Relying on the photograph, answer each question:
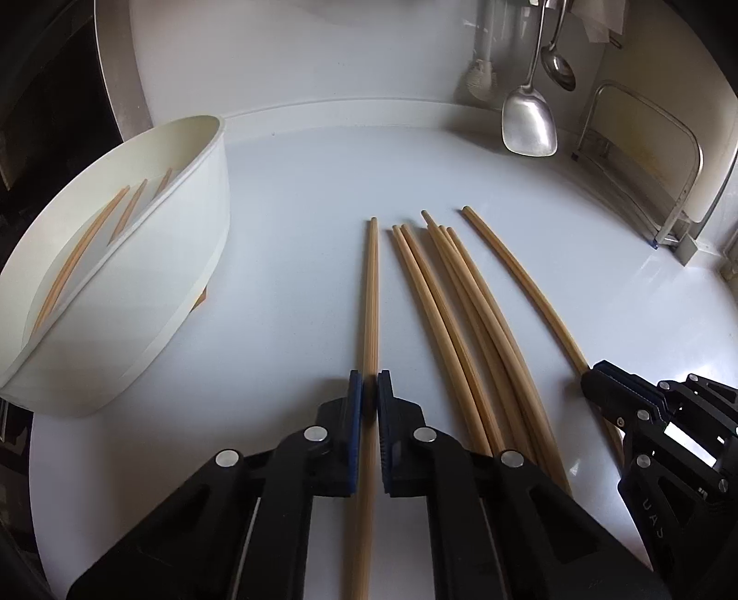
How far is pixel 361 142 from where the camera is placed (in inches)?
11.36

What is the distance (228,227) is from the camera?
17.7cm

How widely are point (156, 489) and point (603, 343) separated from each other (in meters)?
0.28

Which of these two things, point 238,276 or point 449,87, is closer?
point 238,276

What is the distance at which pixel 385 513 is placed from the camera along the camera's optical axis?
9.6 centimetres

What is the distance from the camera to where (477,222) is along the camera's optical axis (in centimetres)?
19.9

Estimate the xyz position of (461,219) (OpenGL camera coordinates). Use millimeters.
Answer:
(72, 69, -205)

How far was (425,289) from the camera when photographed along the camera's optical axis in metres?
0.16

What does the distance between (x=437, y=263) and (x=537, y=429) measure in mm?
115

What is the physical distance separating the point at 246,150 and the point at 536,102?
370mm

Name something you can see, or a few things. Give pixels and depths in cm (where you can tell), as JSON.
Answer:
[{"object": "outermost chopstick", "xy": [517, 273], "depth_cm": 17.1}, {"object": "white brush", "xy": [480, 79], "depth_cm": 26.2}, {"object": "single wooden chopstick", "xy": [371, 286], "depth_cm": 16.1}, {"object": "ladle", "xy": [561, 69]}, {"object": "metal rack", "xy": [678, 153]}, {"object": "metal spatula", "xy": [528, 125], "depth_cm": 25.1}]

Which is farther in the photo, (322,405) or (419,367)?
(419,367)

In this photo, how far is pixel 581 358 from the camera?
133mm

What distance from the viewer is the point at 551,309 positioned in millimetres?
153

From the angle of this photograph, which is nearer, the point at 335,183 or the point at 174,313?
the point at 174,313

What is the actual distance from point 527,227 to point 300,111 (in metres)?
0.31

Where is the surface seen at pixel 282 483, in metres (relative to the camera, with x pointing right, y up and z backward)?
(-0.021, -0.043, -0.057)

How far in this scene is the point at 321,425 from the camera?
0.09 metres
